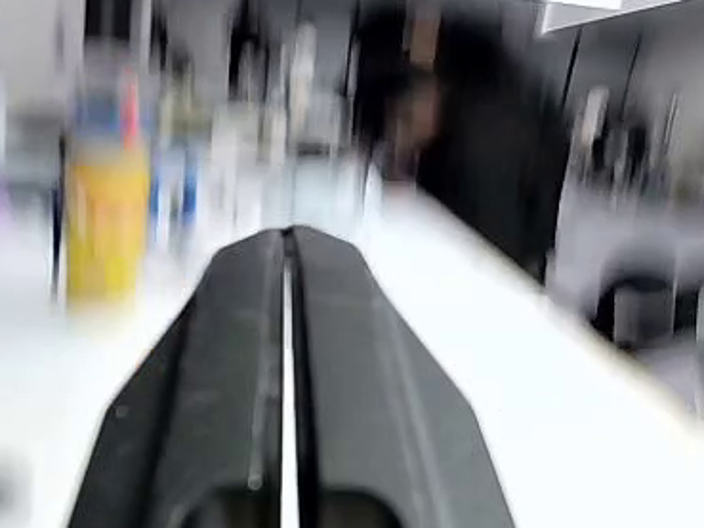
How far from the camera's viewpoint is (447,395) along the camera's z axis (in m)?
0.065

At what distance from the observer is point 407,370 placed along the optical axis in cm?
6.6

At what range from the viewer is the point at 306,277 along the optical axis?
76mm

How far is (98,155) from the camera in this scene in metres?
0.508

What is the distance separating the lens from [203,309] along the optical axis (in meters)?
0.071

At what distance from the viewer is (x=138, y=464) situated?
5.7 centimetres

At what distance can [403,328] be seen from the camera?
7.1 cm
